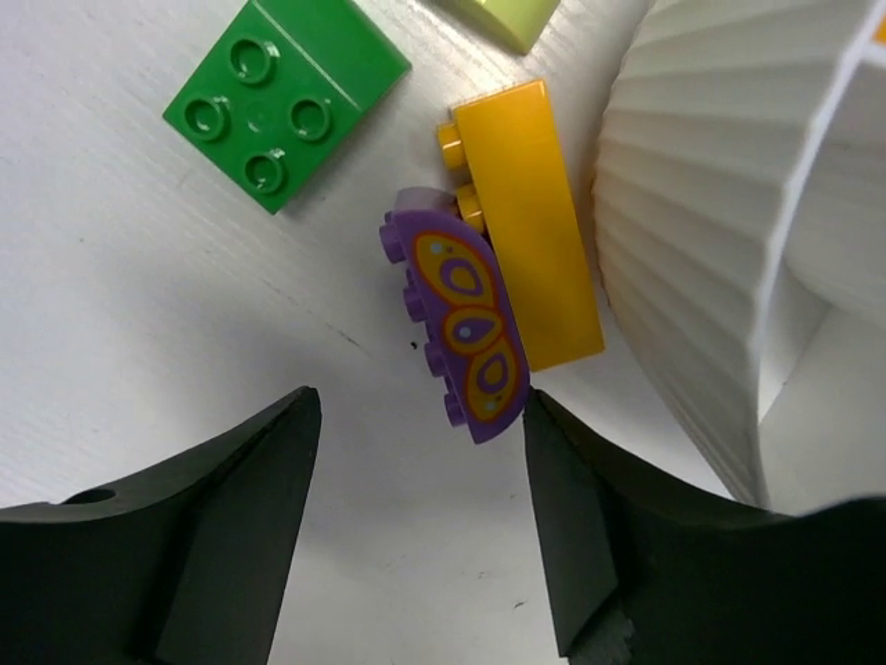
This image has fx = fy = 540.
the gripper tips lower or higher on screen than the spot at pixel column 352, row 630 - Higher.
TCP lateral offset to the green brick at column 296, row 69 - 2.6 centimeters left.
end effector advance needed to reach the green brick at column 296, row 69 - 3.7 centimeters.
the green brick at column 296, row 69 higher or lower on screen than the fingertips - Higher.
